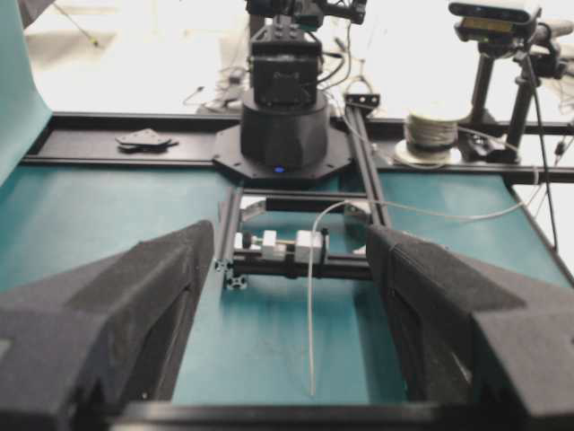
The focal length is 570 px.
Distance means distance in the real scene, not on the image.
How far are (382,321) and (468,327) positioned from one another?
473mm

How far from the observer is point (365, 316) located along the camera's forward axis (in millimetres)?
556

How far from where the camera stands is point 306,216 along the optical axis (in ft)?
2.32

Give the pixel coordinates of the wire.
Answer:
(309, 315)

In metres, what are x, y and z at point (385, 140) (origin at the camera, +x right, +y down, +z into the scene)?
(0.170, -0.112, 0.898)

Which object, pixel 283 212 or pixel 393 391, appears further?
pixel 283 212

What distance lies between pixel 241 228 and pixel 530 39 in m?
0.44

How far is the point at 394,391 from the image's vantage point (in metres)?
0.48

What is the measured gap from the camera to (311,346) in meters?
0.52

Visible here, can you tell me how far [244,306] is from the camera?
565 mm

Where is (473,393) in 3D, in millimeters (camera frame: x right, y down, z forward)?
(32, 30, 94)

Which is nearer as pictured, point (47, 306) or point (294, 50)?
point (47, 306)

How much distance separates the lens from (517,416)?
83 mm

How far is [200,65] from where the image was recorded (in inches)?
58.98

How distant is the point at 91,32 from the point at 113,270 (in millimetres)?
1837

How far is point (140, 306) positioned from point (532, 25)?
73.7 centimetres

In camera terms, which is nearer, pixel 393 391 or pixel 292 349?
pixel 393 391

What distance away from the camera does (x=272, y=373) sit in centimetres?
49.2
